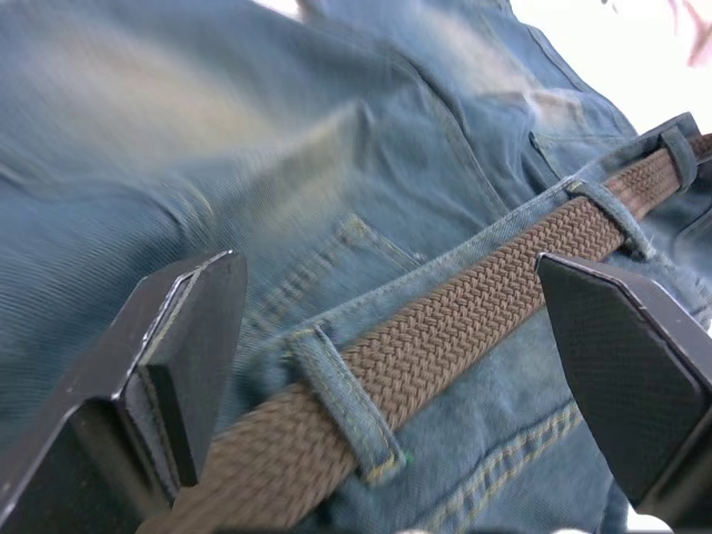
Any idea how far point [296, 63] is from point [240, 27], in centimeters? Approximately 3.9 centimeters
Is point [240, 27] nearer the camera than point [25, 157], or is it the reverse? Point [25, 157]
I'd like the distance from the camera to point [547, 127]. I need it in centimeters. Approximately 29.0 centimeters
Which is further into the scene, point [556, 116] or point [560, 304]? Point [556, 116]
